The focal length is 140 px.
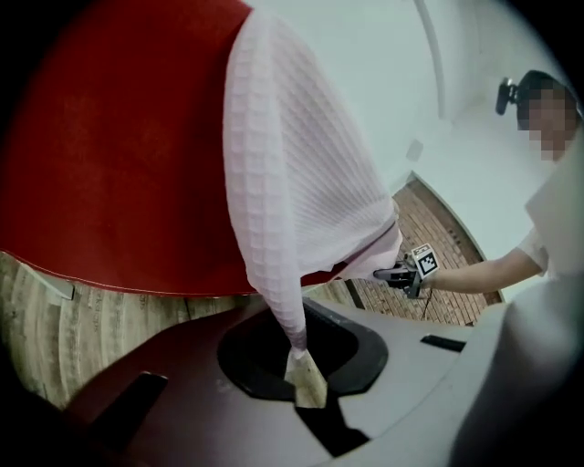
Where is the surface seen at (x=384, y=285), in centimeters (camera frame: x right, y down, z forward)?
(98.7, 59.9, 130.1)

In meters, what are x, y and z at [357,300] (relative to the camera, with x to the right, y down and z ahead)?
(0.732, 0.808, 1.434)

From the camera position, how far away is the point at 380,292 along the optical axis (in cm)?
130.4

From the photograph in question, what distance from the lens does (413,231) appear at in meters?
1.192

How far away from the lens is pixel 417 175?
1.136 meters

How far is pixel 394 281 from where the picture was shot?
36.1 centimetres

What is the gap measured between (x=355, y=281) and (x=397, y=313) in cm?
58.9

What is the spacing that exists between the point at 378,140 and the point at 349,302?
1.640m

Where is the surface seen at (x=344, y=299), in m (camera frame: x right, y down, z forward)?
(0.551, 0.754, 1.385)

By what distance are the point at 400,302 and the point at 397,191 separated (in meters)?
1.232

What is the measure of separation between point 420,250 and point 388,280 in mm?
137

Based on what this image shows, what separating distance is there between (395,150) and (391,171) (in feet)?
0.835

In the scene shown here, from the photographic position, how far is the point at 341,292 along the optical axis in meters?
1.435

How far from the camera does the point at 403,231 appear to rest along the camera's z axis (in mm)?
1264

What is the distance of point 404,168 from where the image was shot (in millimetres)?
1179

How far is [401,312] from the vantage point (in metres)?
1.095

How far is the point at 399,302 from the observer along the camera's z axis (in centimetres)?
114.2
